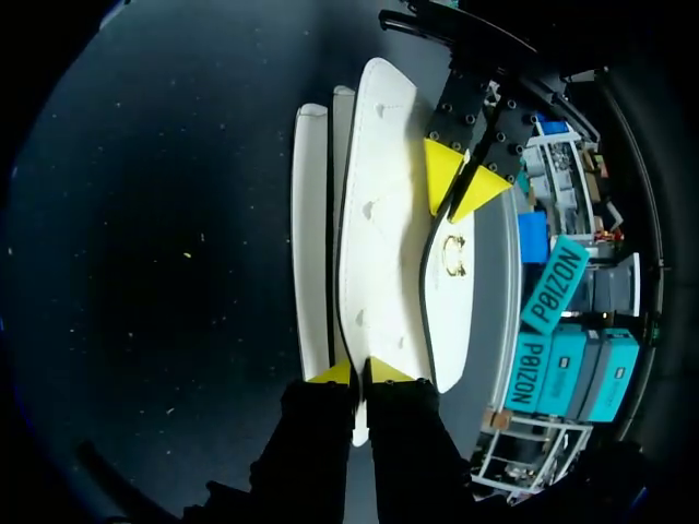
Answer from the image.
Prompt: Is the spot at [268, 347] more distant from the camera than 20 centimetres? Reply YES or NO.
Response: NO

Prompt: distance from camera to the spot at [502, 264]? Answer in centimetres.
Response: 43.3 centimetres

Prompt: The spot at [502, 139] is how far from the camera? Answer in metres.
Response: 0.086 metres

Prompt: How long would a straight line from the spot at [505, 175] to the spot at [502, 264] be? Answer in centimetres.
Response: 41.2 centimetres

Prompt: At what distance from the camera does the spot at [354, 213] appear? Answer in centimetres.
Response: 9.4 centimetres

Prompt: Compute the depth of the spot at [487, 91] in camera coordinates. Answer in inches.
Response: 3.1 inches

